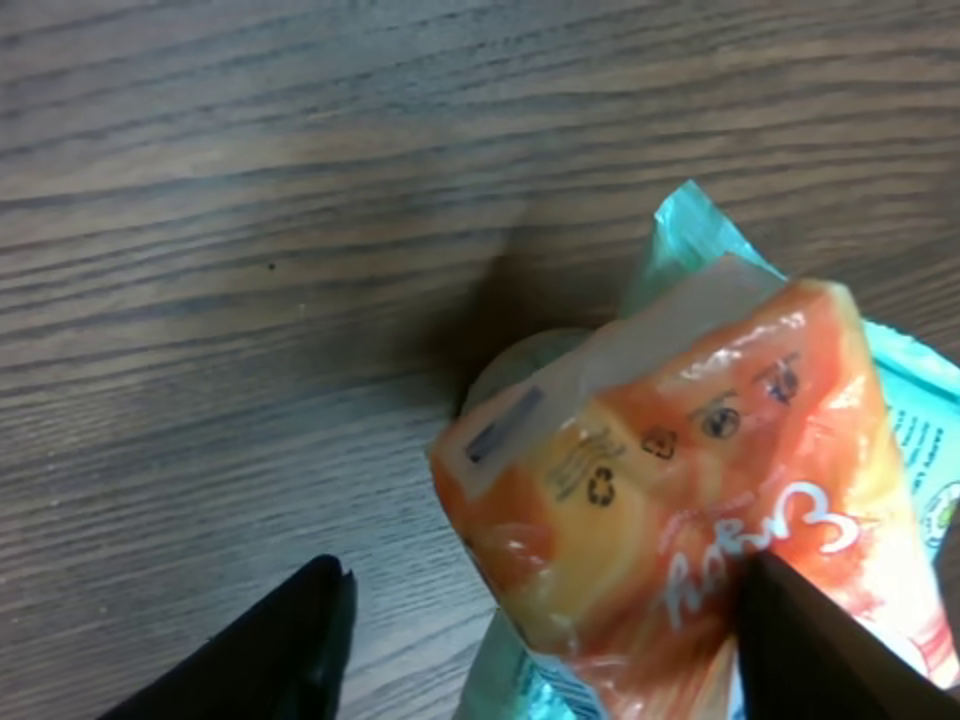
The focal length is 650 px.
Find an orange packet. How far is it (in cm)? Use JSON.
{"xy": [689, 449], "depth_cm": 7.9}
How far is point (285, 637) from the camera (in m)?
0.071
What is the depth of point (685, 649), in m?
0.082
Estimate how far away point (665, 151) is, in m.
0.195
